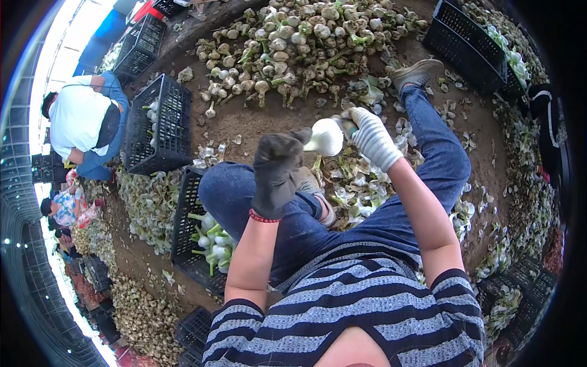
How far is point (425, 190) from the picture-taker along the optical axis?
268mm

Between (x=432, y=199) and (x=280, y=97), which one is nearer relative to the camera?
(x=432, y=199)

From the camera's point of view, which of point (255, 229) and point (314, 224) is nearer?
point (255, 229)

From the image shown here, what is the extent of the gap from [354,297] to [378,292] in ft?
0.116

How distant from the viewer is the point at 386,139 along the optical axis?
0.296m

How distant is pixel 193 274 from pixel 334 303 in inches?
26.35

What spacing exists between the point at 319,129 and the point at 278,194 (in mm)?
128

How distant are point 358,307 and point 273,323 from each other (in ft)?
0.395

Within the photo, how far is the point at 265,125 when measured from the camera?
30.71 inches

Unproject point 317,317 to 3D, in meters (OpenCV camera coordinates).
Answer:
(0.043, 0.172, 0.205)

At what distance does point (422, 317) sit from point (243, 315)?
10.66 inches

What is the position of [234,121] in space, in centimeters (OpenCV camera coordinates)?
(-24.3, -31.5, 82.6)

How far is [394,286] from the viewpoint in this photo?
20.6cm

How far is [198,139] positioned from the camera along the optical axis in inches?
34.28

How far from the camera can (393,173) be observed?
29.1cm

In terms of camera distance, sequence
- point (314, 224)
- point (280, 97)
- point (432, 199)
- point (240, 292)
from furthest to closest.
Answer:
1. point (280, 97)
2. point (314, 224)
3. point (240, 292)
4. point (432, 199)

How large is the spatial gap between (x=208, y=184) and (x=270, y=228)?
0.554ft

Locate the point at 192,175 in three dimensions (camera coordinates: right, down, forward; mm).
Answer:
(-350, -48, 643)

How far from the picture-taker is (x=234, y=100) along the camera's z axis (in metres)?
0.816

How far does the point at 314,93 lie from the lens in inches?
28.12

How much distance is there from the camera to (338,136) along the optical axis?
0.978ft

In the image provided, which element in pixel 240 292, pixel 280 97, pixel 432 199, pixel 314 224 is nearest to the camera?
pixel 432 199
